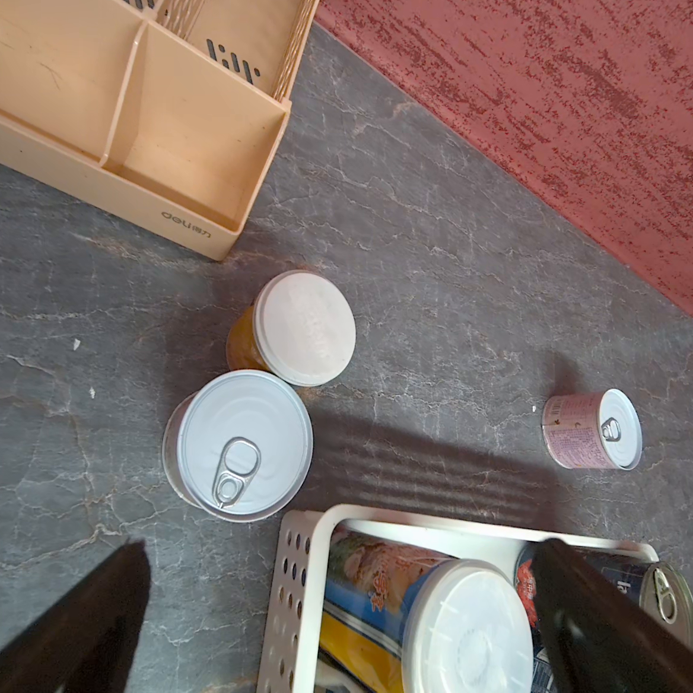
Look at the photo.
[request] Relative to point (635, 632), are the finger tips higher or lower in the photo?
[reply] higher
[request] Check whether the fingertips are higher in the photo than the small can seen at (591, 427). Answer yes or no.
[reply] no
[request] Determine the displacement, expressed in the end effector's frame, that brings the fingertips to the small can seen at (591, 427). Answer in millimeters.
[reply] right by 249 mm, down by 167 mm and forward by 251 mm
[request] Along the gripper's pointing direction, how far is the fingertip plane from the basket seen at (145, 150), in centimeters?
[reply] 24.4 cm
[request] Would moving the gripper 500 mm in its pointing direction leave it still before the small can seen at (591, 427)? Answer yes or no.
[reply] no
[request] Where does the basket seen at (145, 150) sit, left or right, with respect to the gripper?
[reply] left
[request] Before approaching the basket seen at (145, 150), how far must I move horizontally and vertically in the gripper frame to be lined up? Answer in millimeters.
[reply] left by 137 mm and up by 69 mm
